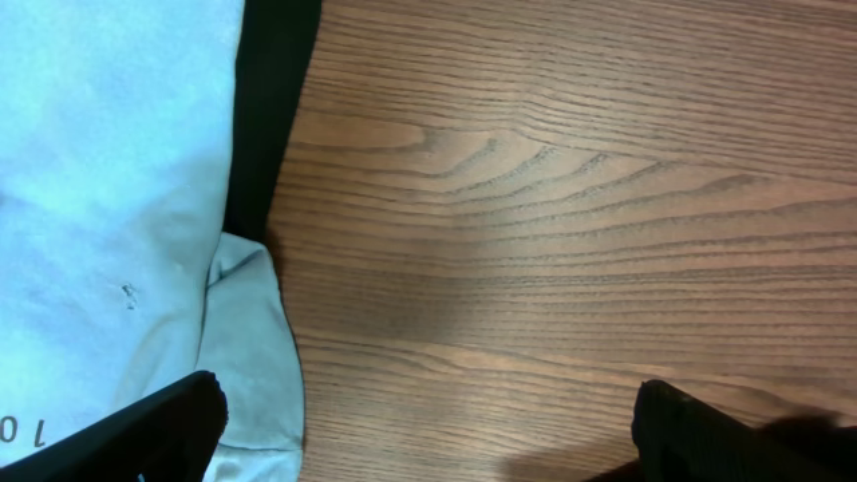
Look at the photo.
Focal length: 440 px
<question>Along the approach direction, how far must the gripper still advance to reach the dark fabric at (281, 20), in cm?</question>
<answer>17.1</answer>
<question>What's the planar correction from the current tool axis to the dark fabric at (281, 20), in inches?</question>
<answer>2.9 left, 3.0 up</answer>
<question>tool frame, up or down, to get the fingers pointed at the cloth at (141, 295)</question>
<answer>down</answer>
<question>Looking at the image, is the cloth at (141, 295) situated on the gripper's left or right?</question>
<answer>left</answer>
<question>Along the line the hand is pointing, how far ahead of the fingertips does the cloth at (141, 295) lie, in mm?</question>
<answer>114</answer>
